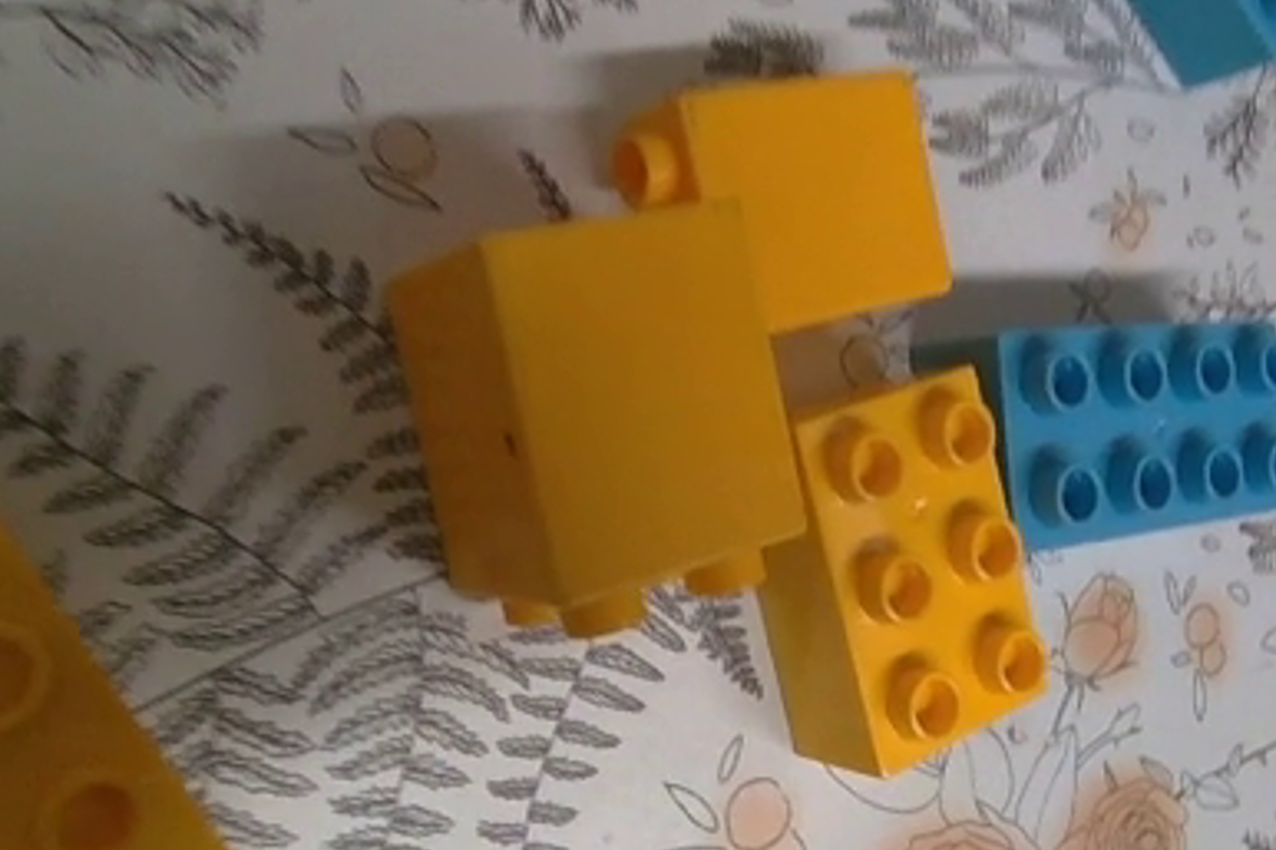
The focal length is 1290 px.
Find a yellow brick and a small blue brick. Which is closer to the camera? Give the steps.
Yellow brick: at (824, 160), depth ≈ 16.8 cm
Small blue brick: at (1145, 425), depth ≈ 19.4 cm
Depths: 16.8 < 19.4
Closer: yellow brick
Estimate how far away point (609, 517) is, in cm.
13.3
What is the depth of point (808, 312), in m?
0.166
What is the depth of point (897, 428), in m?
0.168
